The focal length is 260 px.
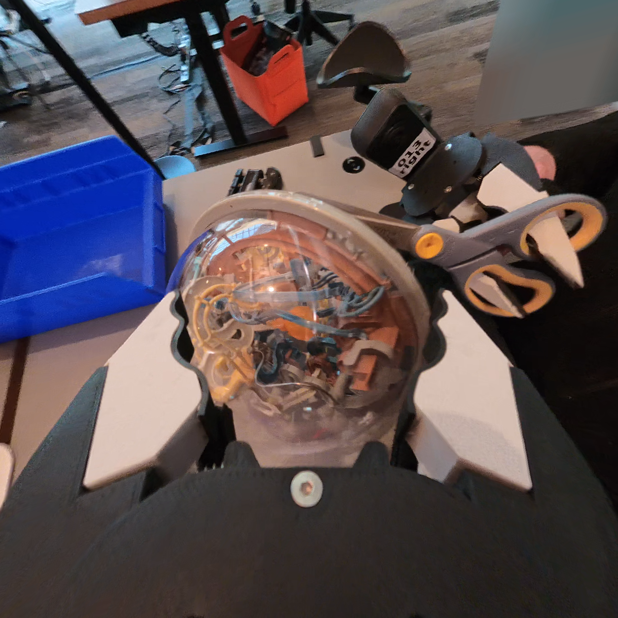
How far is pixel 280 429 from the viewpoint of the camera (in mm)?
166

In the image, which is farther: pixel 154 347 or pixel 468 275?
pixel 468 275

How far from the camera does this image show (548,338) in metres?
0.230

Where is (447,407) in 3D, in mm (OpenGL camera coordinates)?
(37, -26, -69)

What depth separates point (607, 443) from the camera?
0.182 m

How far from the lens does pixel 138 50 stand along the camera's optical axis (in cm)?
203.3

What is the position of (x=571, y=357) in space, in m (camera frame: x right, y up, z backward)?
(0.213, -0.039, -0.211)

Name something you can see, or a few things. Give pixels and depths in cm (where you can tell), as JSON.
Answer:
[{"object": "blue bin", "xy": [77, 227], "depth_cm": 43.1}, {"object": "small black gadget", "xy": [254, 179], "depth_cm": 39.4}, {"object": "clear maze ball", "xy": [294, 351]}, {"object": "orange bag", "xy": [267, 77], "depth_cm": 132.0}, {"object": "table", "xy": [334, 180], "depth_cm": 39.7}, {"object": "chair", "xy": [361, 57], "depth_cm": 34.6}]

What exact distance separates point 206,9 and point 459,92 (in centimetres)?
133.6

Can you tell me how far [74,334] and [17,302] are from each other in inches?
4.18

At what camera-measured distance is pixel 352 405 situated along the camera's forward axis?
5.89 inches

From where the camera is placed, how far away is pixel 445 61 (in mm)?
1565

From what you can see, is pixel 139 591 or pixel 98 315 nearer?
pixel 139 591

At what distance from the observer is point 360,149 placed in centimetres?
20.3

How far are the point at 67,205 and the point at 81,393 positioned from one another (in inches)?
19.34

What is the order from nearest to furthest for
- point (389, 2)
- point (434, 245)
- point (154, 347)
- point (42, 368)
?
1. point (154, 347)
2. point (434, 245)
3. point (42, 368)
4. point (389, 2)

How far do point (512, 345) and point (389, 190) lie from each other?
10.04 inches

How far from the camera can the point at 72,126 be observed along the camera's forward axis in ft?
5.937
